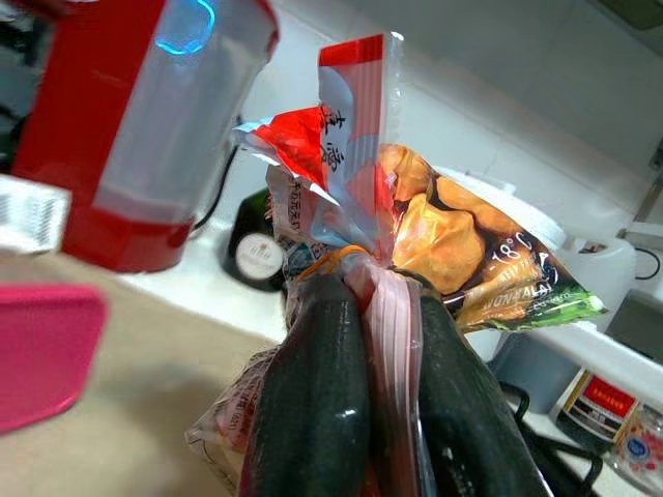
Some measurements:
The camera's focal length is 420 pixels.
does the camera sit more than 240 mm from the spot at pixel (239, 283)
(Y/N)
Y
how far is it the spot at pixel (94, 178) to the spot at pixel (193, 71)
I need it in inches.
about 4.8 in
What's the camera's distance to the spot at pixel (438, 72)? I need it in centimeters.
about 62.2 cm
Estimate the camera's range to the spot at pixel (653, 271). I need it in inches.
about 25.6 in
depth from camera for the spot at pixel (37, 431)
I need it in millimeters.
about 174 mm
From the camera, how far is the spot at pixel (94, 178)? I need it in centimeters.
about 34.9 cm
